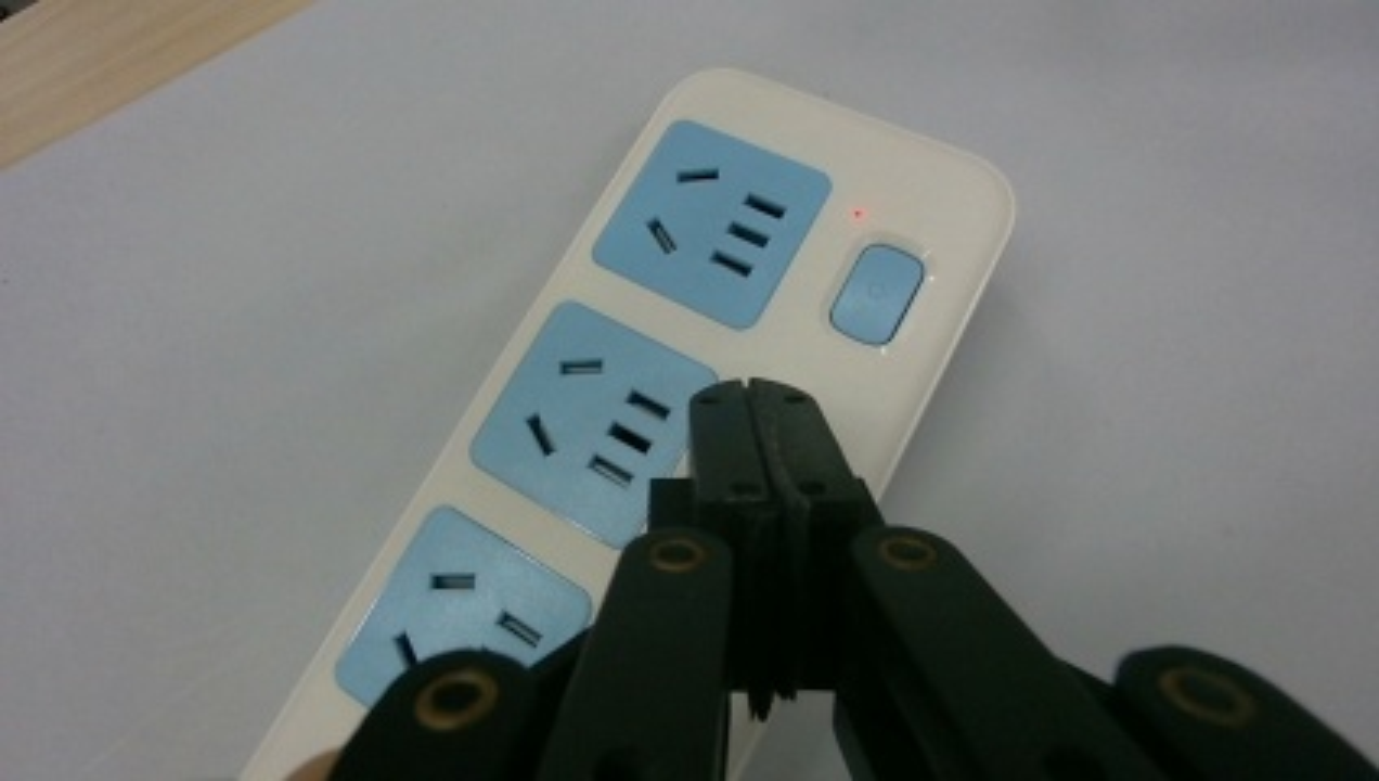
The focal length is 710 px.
[request] Taking the blue switch as the fixed target, in which direction, right or left, must the white power strip travel within the frame?
[reply] right
[request] To land on the white power strip, should the blue switch move up or down on screen?
[reply] down
[request] Is the blue switch too wide relative to a 3 cm gripper opening? Reply YES or NO.
[reply] NO.
